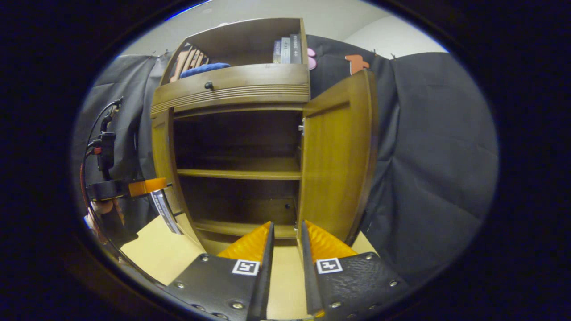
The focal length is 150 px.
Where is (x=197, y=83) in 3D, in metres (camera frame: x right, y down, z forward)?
(-0.180, -0.186, 0.207)

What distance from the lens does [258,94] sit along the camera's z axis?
211mm

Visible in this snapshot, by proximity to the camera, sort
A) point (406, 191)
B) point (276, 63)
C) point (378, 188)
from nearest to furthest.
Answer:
point (276, 63) < point (406, 191) < point (378, 188)

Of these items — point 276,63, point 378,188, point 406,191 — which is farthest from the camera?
point 378,188

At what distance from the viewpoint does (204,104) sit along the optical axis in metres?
0.216

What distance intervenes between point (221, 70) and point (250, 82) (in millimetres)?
78

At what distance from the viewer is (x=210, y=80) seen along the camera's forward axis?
207 millimetres

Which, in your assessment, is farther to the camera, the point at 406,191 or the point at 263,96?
the point at 406,191

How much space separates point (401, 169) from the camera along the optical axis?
749 mm

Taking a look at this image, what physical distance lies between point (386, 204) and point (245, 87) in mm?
1171

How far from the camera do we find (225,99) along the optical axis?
0.214m

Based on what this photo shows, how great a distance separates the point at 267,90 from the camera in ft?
0.686

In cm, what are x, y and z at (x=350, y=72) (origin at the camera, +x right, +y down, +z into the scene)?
(44.6, -71.5, 72.2)

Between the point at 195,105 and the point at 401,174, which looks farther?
the point at 401,174

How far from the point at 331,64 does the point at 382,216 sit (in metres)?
1.317

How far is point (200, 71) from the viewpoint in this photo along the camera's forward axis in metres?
0.219

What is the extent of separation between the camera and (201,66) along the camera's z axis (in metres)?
0.221

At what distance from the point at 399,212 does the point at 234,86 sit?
116.1 cm

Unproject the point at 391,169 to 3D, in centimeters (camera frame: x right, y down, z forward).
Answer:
(76.3, 4.9, 84.3)

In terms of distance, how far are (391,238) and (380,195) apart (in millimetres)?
420

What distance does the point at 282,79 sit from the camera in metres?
0.204

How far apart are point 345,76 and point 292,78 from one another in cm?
83.5

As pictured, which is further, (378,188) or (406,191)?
(378,188)
